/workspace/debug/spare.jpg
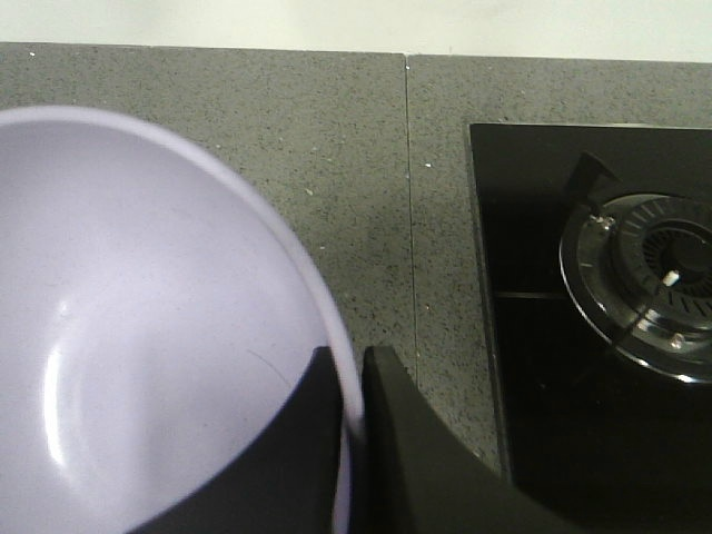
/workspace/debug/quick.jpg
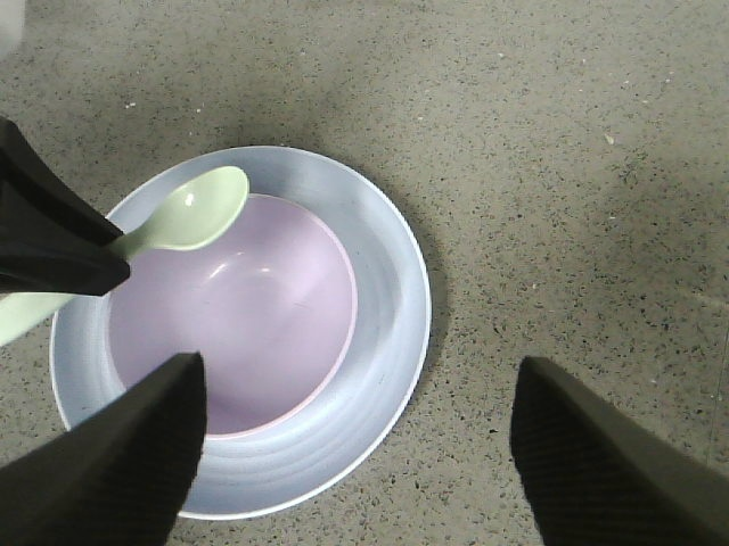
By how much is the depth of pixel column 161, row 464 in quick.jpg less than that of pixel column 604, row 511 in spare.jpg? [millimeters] 260
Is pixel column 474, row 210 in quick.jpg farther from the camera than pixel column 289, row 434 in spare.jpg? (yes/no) yes
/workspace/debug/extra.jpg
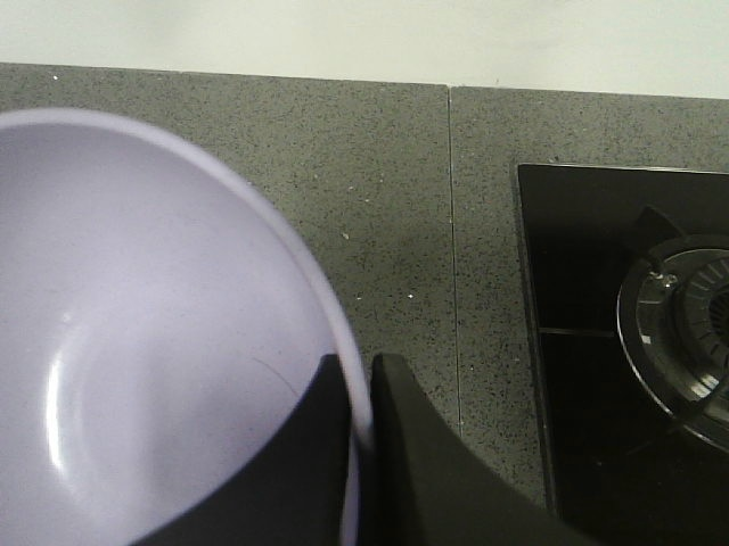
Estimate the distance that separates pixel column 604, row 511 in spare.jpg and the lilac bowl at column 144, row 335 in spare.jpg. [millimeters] 326
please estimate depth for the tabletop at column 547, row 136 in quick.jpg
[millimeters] 398
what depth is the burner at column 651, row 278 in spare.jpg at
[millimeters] 413
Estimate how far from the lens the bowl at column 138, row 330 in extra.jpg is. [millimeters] 162
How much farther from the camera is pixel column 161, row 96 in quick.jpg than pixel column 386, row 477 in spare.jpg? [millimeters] 368
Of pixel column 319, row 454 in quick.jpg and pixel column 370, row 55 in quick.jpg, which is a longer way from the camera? pixel column 370, row 55 in quick.jpg
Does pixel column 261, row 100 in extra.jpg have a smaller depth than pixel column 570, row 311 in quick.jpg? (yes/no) no
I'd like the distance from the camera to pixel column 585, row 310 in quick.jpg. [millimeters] 343
